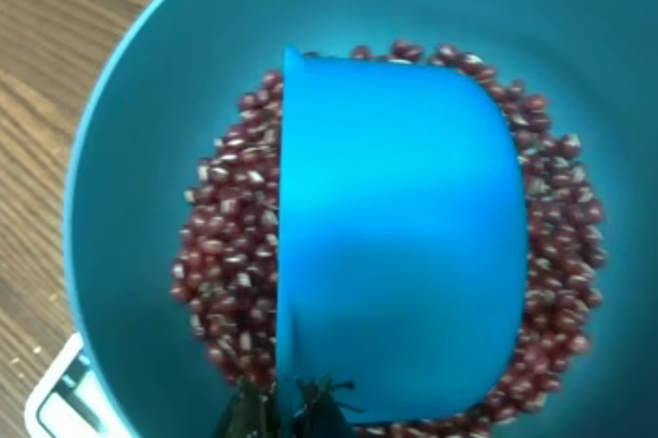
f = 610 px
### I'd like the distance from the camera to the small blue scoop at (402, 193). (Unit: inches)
4.2in

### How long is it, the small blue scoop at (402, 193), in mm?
71mm

